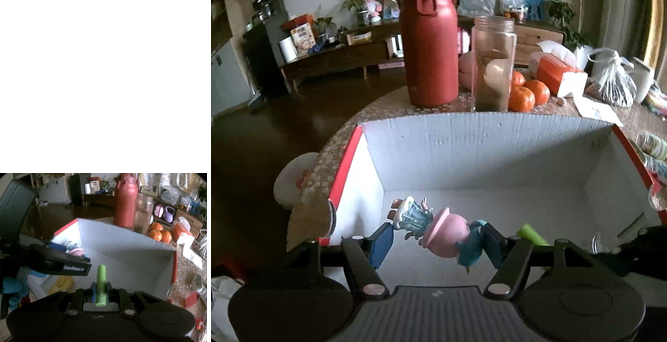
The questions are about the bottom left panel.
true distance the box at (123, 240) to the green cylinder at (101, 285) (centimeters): 14.2
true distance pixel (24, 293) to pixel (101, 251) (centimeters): 24.2
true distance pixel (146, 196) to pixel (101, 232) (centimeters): 19.3
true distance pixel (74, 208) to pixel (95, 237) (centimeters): 232.6
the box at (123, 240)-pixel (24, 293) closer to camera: pixel (24, 293)
